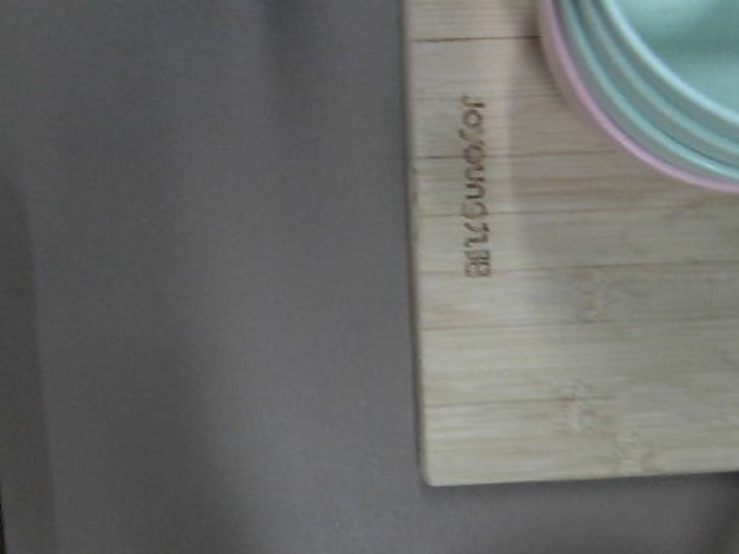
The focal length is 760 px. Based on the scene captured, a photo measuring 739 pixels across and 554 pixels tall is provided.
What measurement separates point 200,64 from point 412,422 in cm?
17.1

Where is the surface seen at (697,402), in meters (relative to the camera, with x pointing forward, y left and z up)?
(0.317, -0.133, -0.051)

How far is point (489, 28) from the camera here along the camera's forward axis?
0.301 metres

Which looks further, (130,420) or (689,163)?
(130,420)

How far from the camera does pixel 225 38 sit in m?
0.306

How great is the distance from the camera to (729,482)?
337mm

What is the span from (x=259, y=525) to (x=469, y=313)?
12.5 centimetres

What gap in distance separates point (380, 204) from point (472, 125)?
0.157 feet

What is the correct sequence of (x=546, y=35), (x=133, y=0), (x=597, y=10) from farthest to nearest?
(x=133, y=0)
(x=546, y=35)
(x=597, y=10)

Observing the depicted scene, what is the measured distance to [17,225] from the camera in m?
0.300

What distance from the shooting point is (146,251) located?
12.06 inches

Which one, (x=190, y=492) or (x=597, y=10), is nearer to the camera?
(x=597, y=10)

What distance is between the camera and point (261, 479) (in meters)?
0.315

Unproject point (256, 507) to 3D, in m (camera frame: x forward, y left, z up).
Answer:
(0.316, 0.048, -0.098)

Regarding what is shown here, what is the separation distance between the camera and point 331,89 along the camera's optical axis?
1.021 feet

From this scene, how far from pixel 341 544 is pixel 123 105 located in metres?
0.204

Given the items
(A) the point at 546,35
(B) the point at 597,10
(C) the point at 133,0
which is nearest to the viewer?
(B) the point at 597,10

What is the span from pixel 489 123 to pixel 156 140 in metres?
0.133

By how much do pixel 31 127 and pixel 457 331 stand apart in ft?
0.625

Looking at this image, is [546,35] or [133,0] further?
[133,0]

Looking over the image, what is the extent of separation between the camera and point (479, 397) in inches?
12.10

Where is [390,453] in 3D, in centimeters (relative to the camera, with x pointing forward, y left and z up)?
(32.1, -0.9, -7.5)

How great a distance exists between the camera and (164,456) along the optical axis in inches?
12.23
